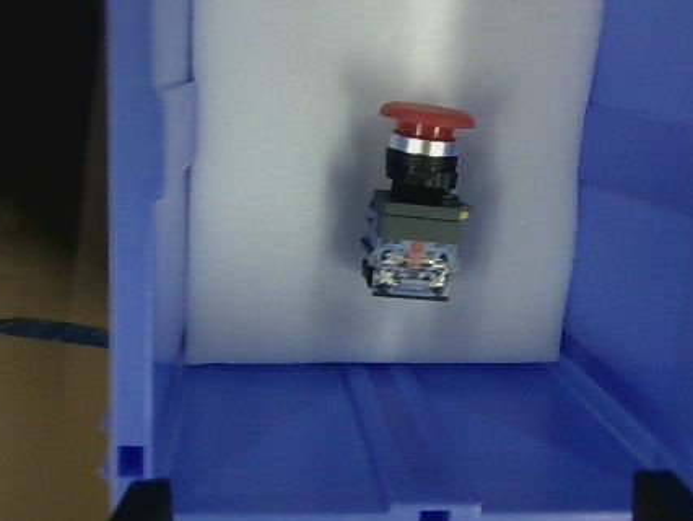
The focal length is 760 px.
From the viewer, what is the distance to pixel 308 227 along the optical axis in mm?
328

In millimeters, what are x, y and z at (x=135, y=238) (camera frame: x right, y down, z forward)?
(-59, -6, 212)

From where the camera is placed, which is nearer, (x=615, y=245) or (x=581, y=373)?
(x=615, y=245)

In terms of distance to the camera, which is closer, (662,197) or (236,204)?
(662,197)

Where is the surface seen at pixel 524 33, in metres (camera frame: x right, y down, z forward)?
(0.076, -0.097, 0.317)

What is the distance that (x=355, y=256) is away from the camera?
334 millimetres

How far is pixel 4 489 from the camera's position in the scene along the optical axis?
372 millimetres

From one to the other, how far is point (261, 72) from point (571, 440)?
19.2 cm

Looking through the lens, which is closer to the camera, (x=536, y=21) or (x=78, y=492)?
(x=536, y=21)

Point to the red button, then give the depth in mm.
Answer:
(420,204), 298 mm

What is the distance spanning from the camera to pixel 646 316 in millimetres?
290

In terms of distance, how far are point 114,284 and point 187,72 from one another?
11.2cm

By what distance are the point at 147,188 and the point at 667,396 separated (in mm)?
197

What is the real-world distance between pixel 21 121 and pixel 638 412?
0.284m

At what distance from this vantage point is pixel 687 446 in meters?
0.266

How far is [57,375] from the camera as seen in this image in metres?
0.361

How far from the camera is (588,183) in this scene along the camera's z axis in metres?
0.329

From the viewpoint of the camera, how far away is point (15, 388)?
0.360 metres
